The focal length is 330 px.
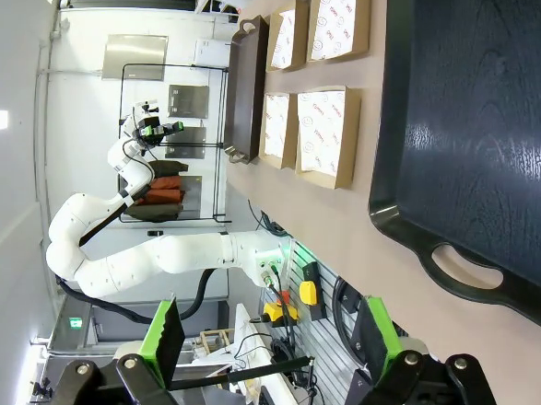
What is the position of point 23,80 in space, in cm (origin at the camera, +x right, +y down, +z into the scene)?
(-264.2, -134.3, 272.1)

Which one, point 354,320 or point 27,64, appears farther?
point 27,64

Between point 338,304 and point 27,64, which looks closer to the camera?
point 338,304

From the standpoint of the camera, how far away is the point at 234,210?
4.244 metres

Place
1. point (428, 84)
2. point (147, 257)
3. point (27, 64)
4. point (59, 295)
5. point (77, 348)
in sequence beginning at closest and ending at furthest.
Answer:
point (428, 84), point (147, 257), point (27, 64), point (77, 348), point (59, 295)

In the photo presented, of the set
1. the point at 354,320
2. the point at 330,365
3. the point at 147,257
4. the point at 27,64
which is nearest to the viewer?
the point at 354,320

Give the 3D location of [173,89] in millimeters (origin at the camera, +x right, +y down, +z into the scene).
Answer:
(-1259, -1487, 4087)

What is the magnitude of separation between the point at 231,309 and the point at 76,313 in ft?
7.080

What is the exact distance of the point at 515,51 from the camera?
0.211 m

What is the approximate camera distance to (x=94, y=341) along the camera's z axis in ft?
12.044

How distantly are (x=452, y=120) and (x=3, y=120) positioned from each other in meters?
3.456

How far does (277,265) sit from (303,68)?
0.613 meters

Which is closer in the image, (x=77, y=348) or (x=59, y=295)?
(x=77, y=348)

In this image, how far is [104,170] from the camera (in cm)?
399.6

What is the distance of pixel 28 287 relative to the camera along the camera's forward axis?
291.4cm

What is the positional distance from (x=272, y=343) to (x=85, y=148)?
390.5cm

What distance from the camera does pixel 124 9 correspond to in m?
3.594

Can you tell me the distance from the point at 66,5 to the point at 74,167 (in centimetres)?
223.6

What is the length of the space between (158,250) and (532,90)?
3.142 feet

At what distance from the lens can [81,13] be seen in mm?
3399

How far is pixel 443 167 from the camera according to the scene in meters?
0.306

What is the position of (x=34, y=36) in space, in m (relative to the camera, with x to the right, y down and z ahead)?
(-2.653, -1.918, 2.768)

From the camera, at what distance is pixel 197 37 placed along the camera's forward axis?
4.005m
